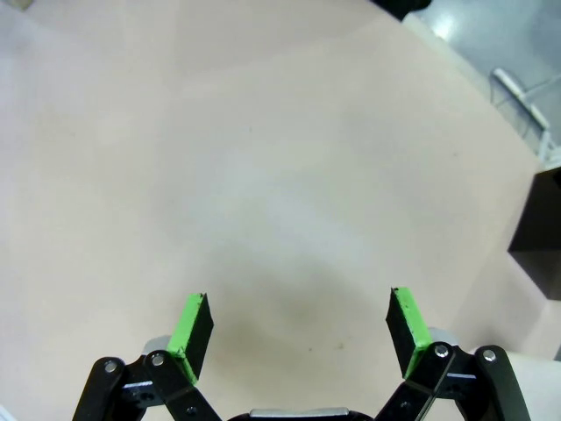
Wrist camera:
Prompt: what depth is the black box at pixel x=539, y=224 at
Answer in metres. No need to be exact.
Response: ~0.25 metres

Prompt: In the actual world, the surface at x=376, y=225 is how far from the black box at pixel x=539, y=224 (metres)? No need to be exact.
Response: ~0.19 metres

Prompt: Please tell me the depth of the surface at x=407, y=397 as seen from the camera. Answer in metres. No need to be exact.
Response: ~0.07 metres

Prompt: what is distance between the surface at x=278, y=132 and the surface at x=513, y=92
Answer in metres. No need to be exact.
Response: ~1.81 metres

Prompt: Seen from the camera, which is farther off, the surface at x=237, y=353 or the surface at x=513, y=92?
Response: the surface at x=513, y=92

